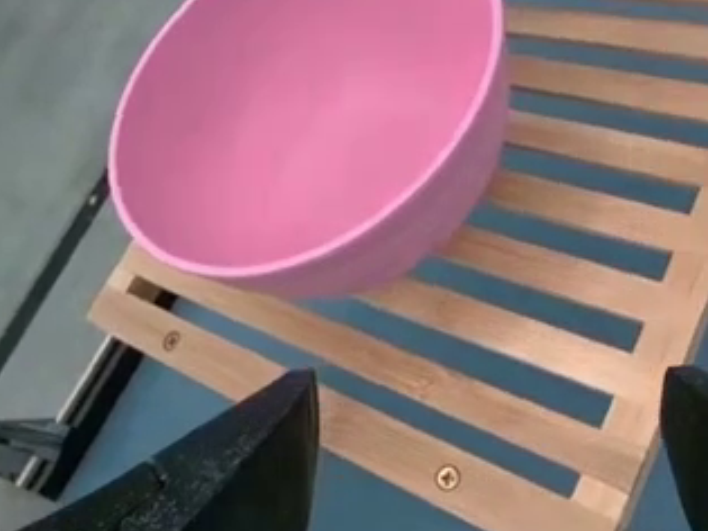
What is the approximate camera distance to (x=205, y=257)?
25.0 centimetres

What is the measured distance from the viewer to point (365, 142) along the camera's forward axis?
28.6 centimetres

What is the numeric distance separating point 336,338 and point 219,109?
9.9 centimetres

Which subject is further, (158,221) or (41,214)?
(41,214)

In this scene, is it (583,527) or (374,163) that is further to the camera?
(374,163)

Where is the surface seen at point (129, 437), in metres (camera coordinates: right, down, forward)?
(-0.171, 0.132, 0.575)

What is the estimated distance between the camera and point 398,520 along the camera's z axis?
42.4 cm

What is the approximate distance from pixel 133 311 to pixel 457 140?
19.5cm

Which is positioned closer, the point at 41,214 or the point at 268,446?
the point at 268,446

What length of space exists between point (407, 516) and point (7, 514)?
0.211m

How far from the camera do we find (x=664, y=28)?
0.278 meters

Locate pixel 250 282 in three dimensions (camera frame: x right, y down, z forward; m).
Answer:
(-0.030, 0.005, 0.217)

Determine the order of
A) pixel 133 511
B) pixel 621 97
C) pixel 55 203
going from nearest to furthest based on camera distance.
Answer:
1. pixel 133 511
2. pixel 621 97
3. pixel 55 203

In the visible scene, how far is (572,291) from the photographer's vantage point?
0.251 meters

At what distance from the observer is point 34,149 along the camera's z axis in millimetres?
2298

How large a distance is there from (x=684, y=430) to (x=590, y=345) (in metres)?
0.151

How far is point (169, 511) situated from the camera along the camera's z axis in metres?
0.065

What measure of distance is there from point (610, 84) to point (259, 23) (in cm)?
13.8

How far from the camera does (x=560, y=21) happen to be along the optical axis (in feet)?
0.996

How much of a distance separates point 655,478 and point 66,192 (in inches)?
80.46

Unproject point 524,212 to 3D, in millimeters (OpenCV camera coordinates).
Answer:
(65, -20, 273)

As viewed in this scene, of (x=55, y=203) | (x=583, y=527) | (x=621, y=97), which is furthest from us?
(x=55, y=203)

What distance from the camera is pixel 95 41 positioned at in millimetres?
2432
